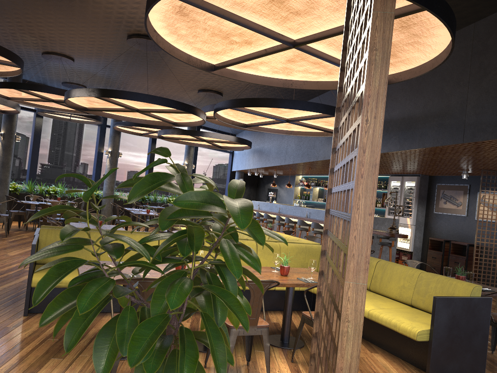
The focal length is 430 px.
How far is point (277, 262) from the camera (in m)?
4.886
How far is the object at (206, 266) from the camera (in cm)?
472.4
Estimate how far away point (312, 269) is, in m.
4.684
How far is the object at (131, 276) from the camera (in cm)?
384.5
